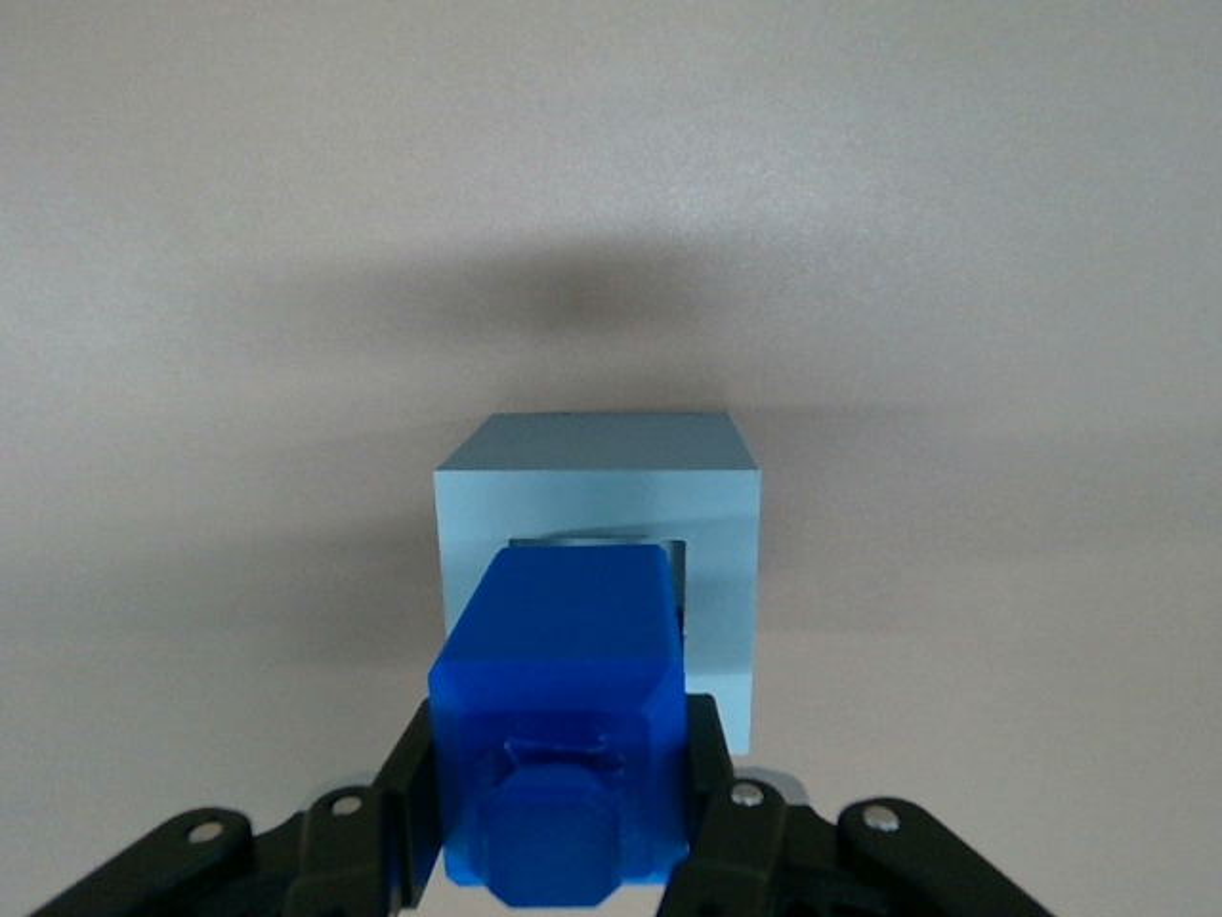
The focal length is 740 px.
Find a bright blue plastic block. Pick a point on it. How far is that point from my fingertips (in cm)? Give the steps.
Where the fingertips would meet: pixel (573, 712), depth ≈ 15.5 cm
Bright blue plastic block: pixel (558, 705), depth ≈ 13.2 cm
Forward = object depth − fingertip depth = 13.2 − 15.5 = -2.3 cm
Right of the fingertips ≈ -0.1 cm
Down from the fingertips ≈ -0.9 cm
Distance = √(forward² + right² + down²) = √((-2.3)² + (-0.1)² + (-0.9)²) = 2.5 cm
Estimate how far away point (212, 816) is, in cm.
10.4
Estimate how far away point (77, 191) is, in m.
0.265
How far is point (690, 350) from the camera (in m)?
0.272
